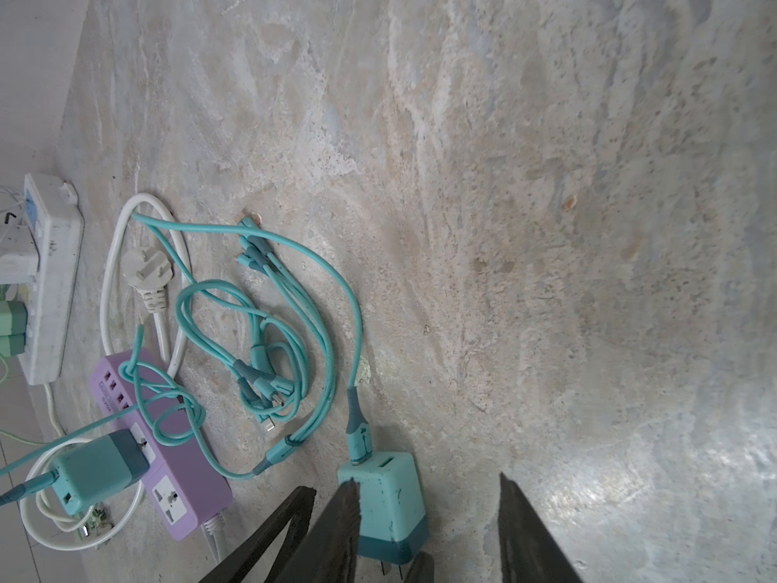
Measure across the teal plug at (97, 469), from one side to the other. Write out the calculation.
Real size ≈ 4.3 cm
Opposite edges: (84, 444), (111, 495)
Apparent size = sqrt((111 - 84)^2 + (495 - 444)^2) = 58 px
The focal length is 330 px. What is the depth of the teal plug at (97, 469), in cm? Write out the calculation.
Depth = focal length * real size / apparent size = 330 * 4.3 / 58 = 24.5 cm
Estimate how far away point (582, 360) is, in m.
0.14
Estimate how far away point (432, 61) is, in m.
0.15
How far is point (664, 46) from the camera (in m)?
0.11
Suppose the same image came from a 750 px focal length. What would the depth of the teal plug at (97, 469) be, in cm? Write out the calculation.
Depth = focal length * real size / apparent size = 750 * 4.3 / 58 = 55.6 cm
